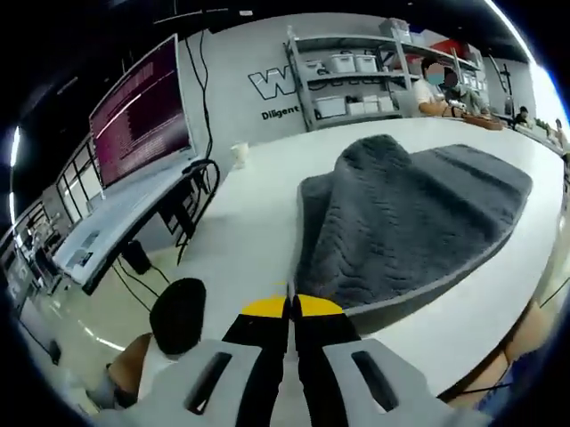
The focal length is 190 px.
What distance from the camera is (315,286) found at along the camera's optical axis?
15.1 cm

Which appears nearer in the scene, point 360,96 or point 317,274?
point 317,274

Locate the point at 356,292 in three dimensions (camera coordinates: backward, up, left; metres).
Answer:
(-0.138, -0.064, -0.055)

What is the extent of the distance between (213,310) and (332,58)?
8.048 feet

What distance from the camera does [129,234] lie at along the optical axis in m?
0.14

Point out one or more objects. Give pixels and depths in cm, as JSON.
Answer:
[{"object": "large screen", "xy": [143, 111], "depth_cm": 22.2}, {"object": "grey towel", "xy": [405, 217], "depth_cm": 20.0}]

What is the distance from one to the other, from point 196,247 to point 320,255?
227mm

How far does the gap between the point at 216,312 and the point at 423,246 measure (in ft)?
0.76

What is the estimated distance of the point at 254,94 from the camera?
224.2 cm

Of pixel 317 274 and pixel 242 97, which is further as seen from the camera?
pixel 242 97

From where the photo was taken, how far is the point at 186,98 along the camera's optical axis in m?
1.99

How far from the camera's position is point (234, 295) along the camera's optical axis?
19.3 centimetres

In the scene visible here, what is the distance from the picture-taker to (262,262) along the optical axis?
0.23m

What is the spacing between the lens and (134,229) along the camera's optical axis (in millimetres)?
144

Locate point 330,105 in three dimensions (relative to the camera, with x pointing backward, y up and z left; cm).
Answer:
(-212.4, 140.7, -54.5)

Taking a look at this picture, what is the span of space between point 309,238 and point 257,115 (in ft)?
8.64

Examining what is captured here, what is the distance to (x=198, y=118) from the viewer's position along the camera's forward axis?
2.17m

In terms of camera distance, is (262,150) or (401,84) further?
(401,84)
